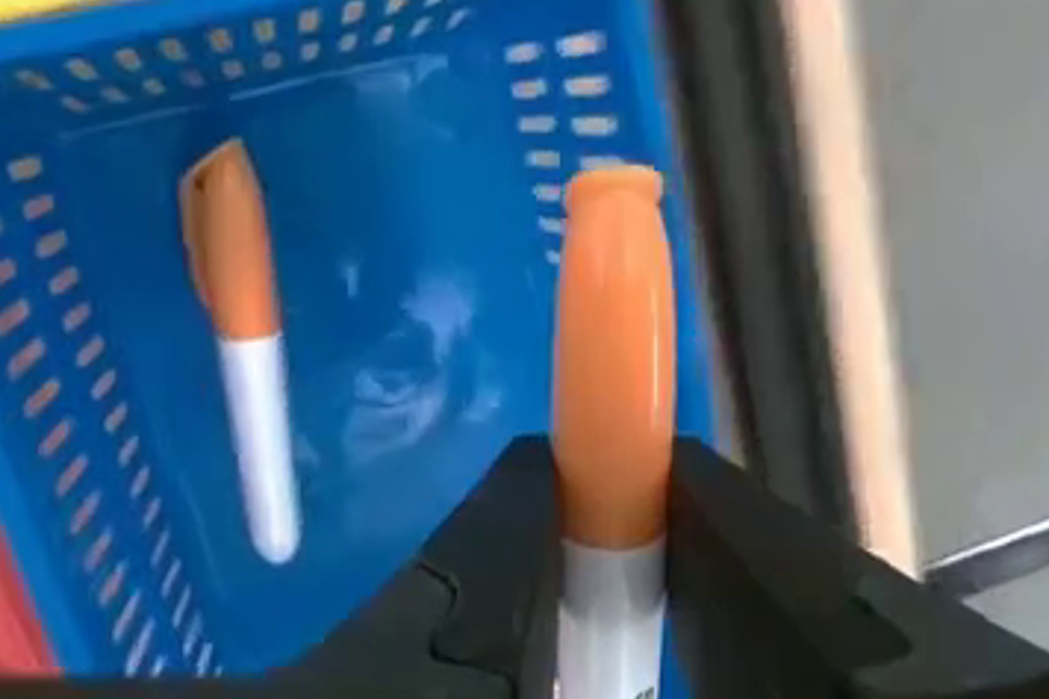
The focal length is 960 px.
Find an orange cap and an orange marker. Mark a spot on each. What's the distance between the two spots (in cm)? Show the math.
Orange cap: at (614, 340), depth ≈ 9.0 cm
Orange marker: at (222, 199), depth ≈ 18.1 cm
Gap across the image ≈ 6.9 cm
Depth gap = 18.1 - 9.0 = 9.1 cm
Distance = √(gap across the image² + depth gap²) = √(6.9² + 9.1²) = 11.4 cm
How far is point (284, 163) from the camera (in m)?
0.192
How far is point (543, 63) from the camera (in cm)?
17.9
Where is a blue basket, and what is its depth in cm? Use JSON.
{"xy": [425, 75], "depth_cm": 19.5}
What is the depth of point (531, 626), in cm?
6.8
